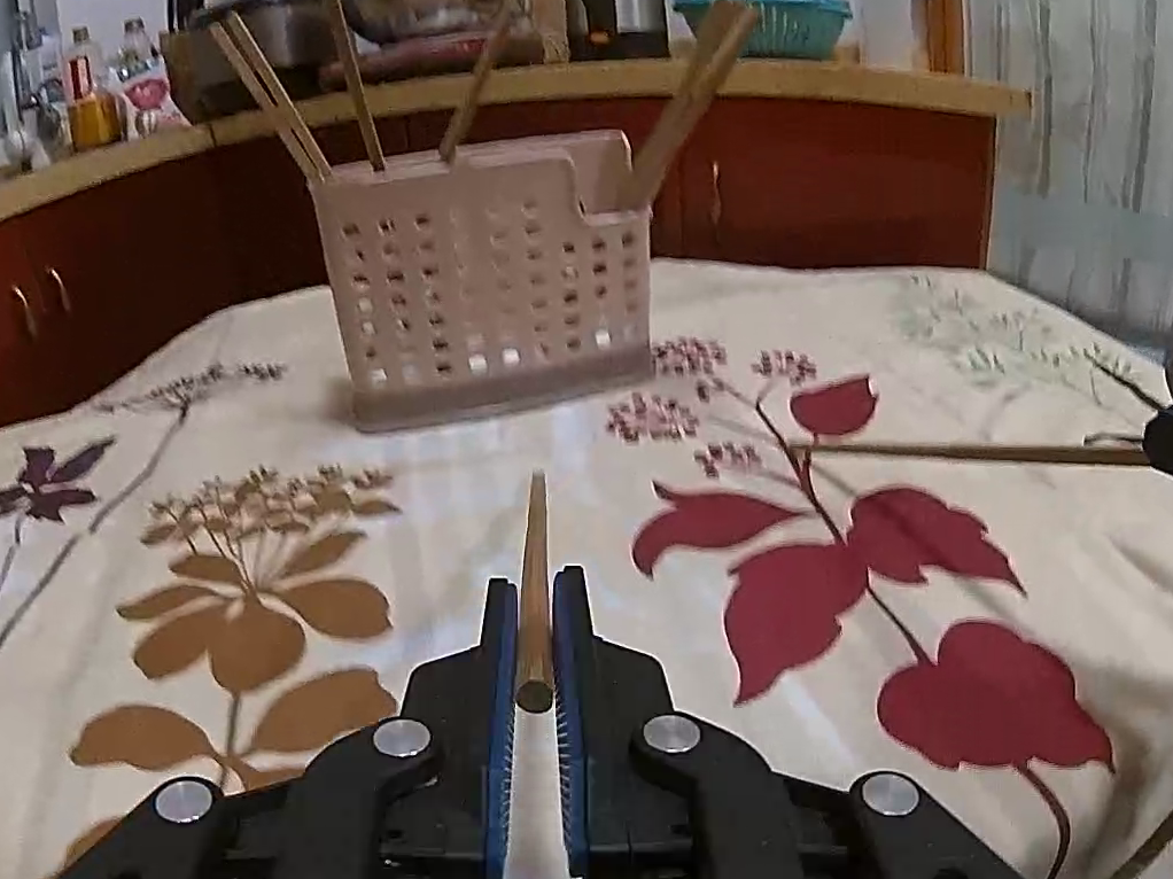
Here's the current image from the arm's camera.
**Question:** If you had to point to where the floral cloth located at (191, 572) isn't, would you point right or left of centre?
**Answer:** right

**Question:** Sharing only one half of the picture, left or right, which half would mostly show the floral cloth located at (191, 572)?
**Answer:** left

